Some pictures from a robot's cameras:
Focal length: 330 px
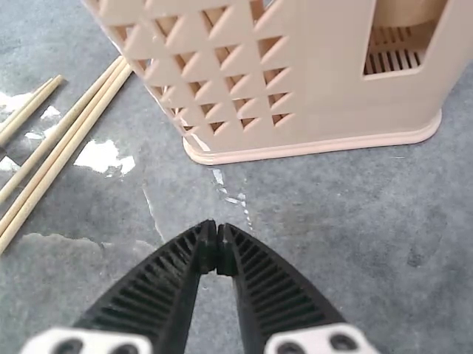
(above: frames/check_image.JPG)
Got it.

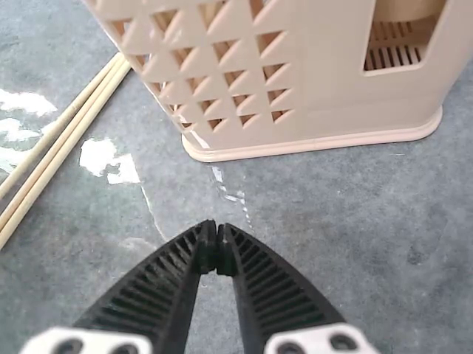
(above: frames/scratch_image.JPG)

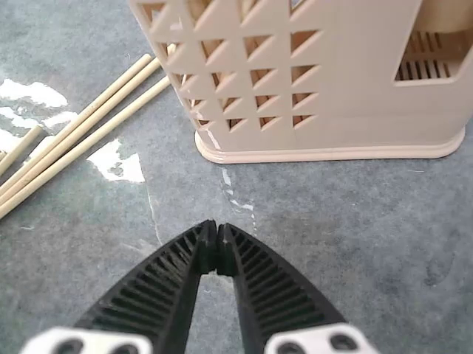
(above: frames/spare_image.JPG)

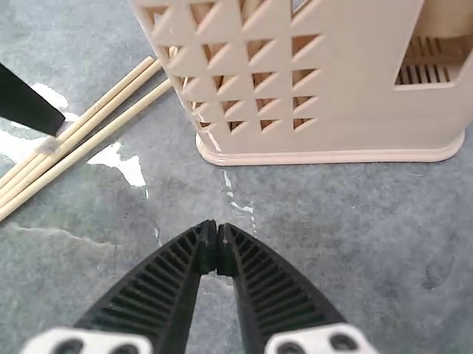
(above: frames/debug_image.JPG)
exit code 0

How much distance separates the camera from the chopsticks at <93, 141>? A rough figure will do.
215 mm
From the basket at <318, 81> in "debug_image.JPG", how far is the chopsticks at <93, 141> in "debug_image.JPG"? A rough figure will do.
153 mm
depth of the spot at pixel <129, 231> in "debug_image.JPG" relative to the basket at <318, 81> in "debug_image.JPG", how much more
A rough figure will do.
54 mm
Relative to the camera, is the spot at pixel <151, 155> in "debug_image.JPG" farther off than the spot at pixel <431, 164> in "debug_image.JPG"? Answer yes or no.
yes
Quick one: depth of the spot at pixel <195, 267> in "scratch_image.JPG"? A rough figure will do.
108 mm
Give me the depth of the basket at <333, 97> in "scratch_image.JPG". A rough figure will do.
147 mm
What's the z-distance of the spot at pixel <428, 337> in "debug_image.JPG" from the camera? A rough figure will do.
140 mm
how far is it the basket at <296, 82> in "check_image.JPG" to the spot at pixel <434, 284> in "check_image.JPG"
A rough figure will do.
110 mm
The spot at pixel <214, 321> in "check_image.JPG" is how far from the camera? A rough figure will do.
163 mm
